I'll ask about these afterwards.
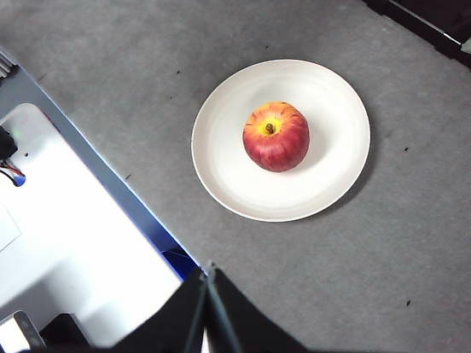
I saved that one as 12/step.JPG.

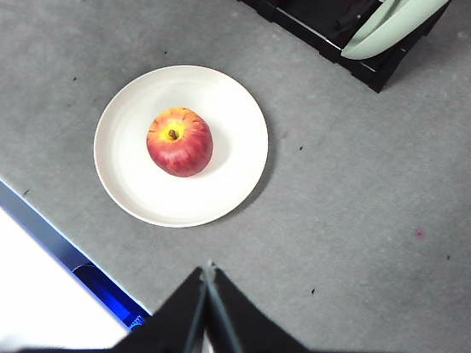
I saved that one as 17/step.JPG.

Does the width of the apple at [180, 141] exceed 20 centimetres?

nope

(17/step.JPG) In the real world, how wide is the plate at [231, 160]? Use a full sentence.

The width of the plate at [231, 160] is 20.2 centimetres.

